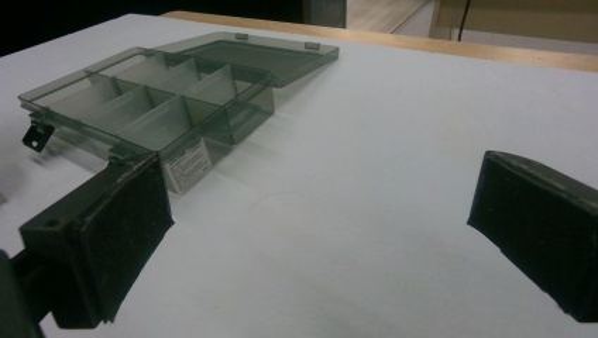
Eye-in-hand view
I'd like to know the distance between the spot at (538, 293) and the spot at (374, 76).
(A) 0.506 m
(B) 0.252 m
(B) 0.252 m

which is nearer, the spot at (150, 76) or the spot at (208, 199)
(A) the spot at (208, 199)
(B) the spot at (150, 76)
(A) the spot at (208, 199)

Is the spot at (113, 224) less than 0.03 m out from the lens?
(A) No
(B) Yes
(A) No

